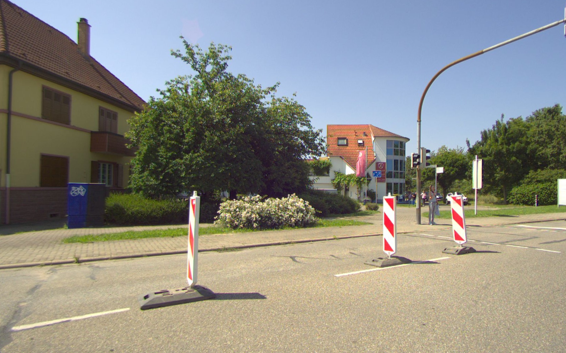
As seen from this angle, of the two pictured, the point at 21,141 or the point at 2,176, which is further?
the point at 21,141

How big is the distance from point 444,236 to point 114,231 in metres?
9.67

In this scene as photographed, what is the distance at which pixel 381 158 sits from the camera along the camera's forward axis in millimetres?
41314

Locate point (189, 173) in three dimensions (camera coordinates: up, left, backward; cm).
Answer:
(11, 391, -1402)

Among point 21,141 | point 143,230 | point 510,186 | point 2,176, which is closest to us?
point 143,230

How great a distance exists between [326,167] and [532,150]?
23.1 meters

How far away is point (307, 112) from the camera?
67.4ft

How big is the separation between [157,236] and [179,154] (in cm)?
651

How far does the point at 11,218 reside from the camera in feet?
47.5

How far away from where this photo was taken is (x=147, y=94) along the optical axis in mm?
17353

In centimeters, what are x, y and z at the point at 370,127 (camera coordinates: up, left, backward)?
(631, -1157, -4361)

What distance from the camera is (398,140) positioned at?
42.5 m

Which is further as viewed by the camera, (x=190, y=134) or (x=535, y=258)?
(x=190, y=134)

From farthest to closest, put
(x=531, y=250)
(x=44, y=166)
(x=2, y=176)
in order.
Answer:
1. (x=44, y=166)
2. (x=2, y=176)
3. (x=531, y=250)

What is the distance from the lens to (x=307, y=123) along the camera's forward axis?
18930 millimetres

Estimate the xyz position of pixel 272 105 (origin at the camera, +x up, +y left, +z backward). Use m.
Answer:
(3.86, 0.61, -18.83)

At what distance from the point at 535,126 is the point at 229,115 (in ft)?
120

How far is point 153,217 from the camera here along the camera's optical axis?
13324 mm

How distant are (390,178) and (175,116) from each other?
3214 centimetres

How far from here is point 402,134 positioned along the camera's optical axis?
41722 mm

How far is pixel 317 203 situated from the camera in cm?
1712

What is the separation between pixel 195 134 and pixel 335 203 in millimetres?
9164

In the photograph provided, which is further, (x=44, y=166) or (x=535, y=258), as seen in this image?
(x=44, y=166)
